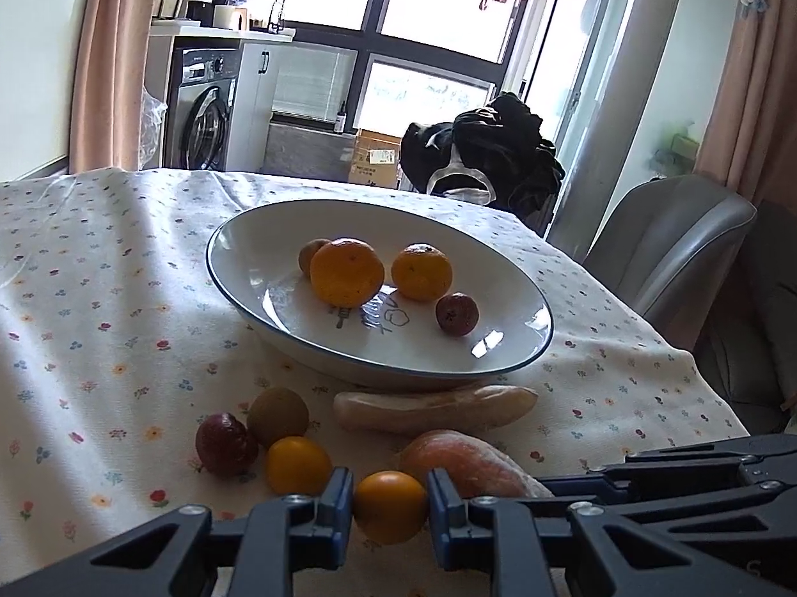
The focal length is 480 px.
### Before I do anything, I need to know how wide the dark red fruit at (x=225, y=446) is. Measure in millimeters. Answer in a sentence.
The estimated width of the dark red fruit at (x=225, y=446) is 25 millimeters.

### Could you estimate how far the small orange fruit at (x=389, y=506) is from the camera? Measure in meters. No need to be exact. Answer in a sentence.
The distance between the lens and the small orange fruit at (x=389, y=506) is 0.13 meters.

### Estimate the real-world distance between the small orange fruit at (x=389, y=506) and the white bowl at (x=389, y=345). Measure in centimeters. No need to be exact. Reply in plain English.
Straight-line distance, the small orange fruit at (x=389, y=506) to the white bowl at (x=389, y=345): 15 centimeters.

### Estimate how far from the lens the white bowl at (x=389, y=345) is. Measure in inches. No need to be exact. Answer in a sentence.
Relative to the camera, the white bowl at (x=389, y=345) sits at a depth of 11 inches.

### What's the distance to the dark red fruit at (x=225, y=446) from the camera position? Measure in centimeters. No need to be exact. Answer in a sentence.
The distance from the camera to the dark red fruit at (x=225, y=446) is 17 centimeters.

